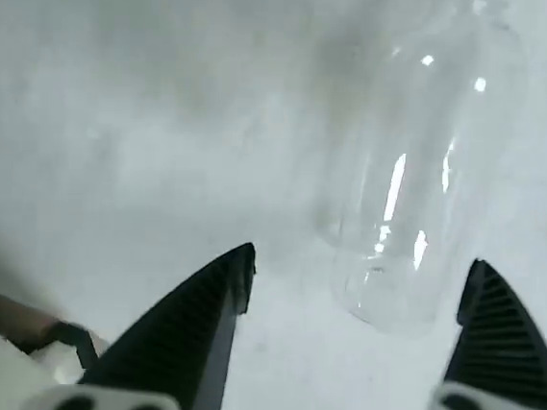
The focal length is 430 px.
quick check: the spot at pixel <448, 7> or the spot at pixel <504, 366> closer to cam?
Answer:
The spot at pixel <504, 366>.
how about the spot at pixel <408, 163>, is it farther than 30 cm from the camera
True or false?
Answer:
False.
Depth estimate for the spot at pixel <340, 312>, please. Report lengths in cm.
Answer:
18.8 cm.
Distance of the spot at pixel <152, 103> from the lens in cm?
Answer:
15.7 cm.
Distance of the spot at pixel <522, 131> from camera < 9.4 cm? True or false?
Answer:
False.
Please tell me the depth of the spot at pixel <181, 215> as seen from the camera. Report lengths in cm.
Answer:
17.5 cm.
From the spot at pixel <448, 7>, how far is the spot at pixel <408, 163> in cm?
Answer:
5.2 cm.
